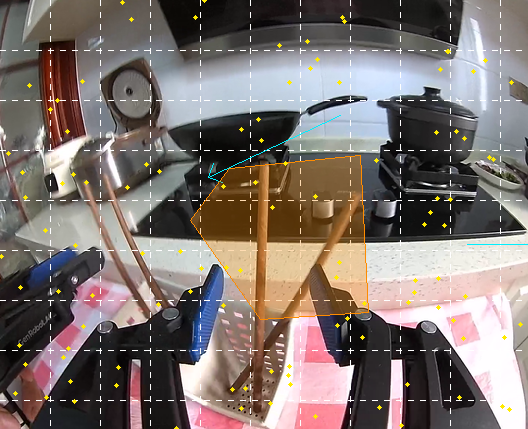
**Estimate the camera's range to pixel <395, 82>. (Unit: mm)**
578 mm

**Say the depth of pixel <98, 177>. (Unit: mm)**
520 mm

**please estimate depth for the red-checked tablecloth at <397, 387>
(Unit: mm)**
180 mm

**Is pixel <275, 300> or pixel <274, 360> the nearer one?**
Pixel <274, 360>

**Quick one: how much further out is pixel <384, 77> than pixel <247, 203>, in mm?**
150 mm

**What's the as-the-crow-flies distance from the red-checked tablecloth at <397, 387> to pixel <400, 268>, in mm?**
156 mm

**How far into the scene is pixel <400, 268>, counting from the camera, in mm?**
240 mm

